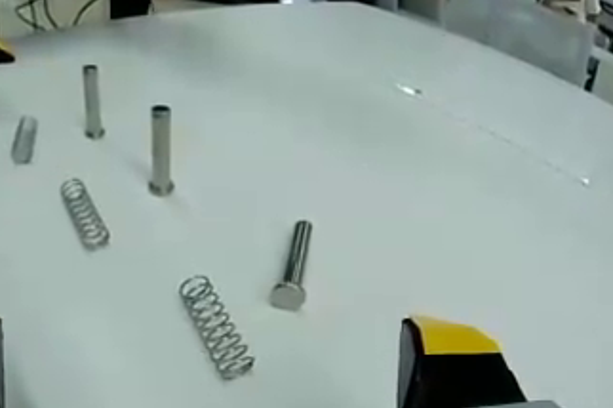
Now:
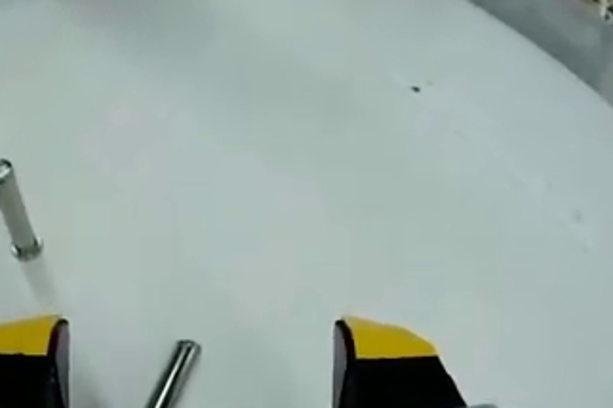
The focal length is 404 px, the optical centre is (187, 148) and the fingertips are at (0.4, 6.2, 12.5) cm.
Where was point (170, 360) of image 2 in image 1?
[294, 232]
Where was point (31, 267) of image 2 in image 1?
[168, 200]
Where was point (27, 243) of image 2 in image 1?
[166, 182]
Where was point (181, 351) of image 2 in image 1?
[300, 227]
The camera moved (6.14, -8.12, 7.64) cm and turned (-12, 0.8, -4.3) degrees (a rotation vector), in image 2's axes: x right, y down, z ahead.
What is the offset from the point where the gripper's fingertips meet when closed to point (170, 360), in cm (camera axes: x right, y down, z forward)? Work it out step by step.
In image 1: (294, 232)
Lens distortion: too large to triangulate
Depth by eye ≈ 15.2 cm
Right of the camera ≈ -0.7 cm
Down from the camera ≈ 8.8 cm
From the fingertips = (right, down, depth) - fingertips = (-0.7, 8.8, 15.2) - (0.4, 6.2, 12.5) = (-1.1, 2.6, 2.7) cm
Between the fingers? no
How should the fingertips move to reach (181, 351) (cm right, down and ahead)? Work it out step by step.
In image 1: (300, 227)
Lens distortion: noticeable, but triangulation still works here
With the camera's turn undone = (300, 227) rotated by (12, -0.8, 4.3) degrees = (289, 149)
Disparity in y = 149 - 351 = -202 px
Pixels from centre = 149 - 148 = 1 px
Depth = (focal length · move down - pixels from centre · move ahead) / disparity = (404 · (-8.12) - 1 · 7.64) / (-202) = (-3280.48 - 7.64) / (-202) = -3288.12 / (-202) = 16.3 cm
Right of the camera ≈ -0.2 cm
Down from the camera ≈ 9.0 cm
From the fingertips = (right, down, depth) - fingertips = (-0.2, 9.0, 16.3) - (0.4, 6.2, 12.5) = (-0.6, 2.8, 3.8) cm
Between the fingers? no
